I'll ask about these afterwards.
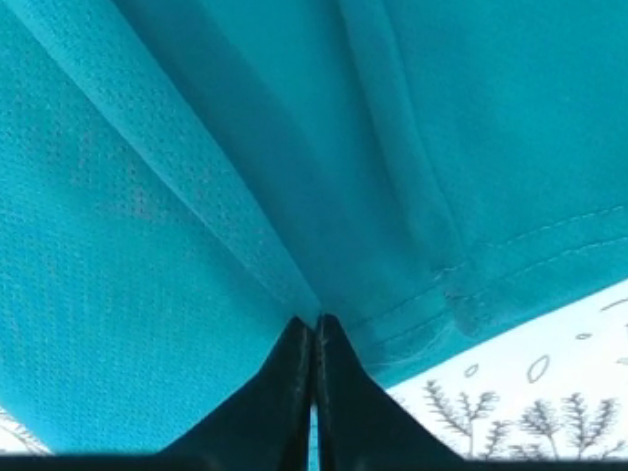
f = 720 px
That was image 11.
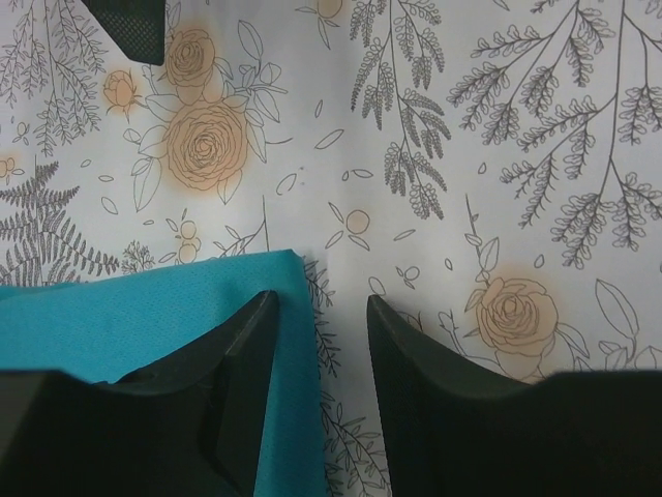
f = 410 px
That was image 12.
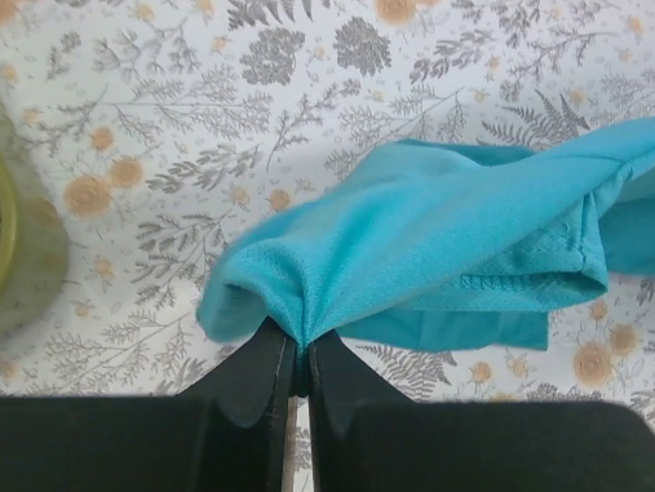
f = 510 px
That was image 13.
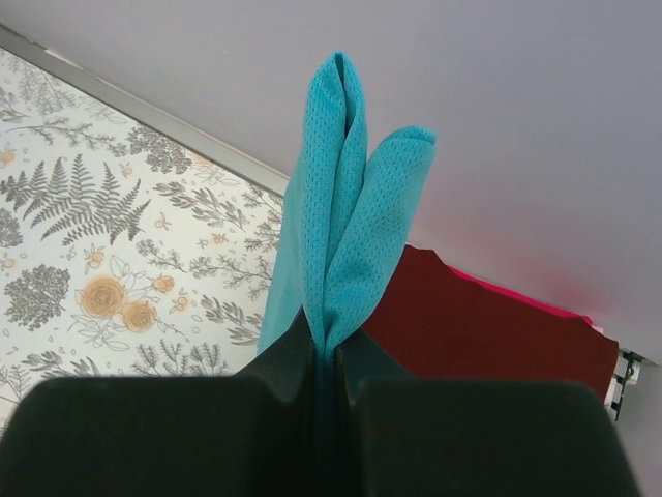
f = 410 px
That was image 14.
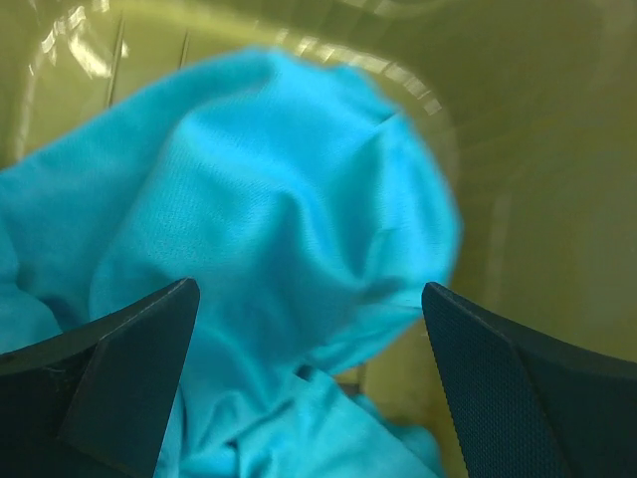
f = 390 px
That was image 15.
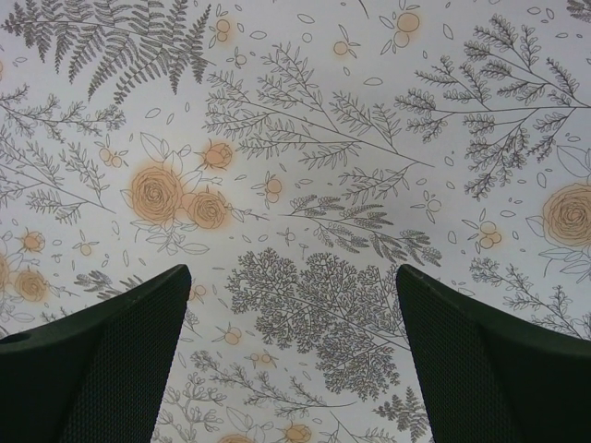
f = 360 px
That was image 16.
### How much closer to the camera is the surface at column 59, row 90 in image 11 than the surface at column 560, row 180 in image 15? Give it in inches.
1.6

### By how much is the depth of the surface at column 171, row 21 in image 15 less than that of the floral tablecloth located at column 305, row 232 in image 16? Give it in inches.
2.4

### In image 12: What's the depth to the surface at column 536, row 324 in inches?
5.4

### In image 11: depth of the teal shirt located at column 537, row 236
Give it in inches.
5.9

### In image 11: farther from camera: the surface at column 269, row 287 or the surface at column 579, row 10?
surface at column 269, row 287

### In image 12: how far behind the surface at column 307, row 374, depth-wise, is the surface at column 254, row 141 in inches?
0.9

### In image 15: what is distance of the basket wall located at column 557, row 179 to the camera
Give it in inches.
6.8

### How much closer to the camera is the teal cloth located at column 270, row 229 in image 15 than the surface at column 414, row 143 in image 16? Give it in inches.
3.3

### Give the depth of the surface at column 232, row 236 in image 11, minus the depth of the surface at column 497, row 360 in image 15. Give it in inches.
2.2

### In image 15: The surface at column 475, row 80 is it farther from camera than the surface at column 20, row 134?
Yes

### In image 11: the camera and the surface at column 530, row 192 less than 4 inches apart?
No

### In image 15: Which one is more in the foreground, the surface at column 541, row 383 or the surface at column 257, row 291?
surface at column 541, row 383

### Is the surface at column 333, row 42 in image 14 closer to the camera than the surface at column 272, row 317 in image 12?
No

